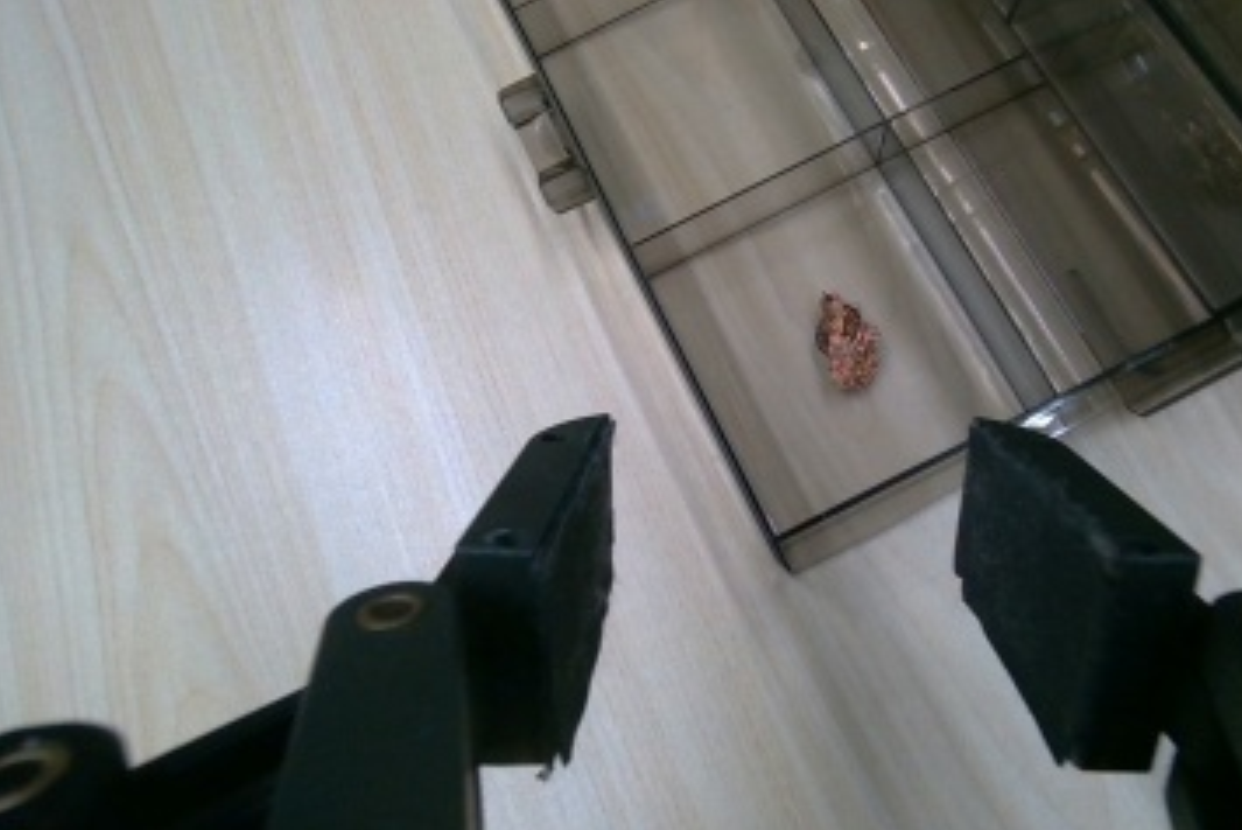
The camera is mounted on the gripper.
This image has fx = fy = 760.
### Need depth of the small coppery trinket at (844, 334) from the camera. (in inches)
approx. 6.9 in

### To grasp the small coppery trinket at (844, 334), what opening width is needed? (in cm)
approx. 1.4 cm

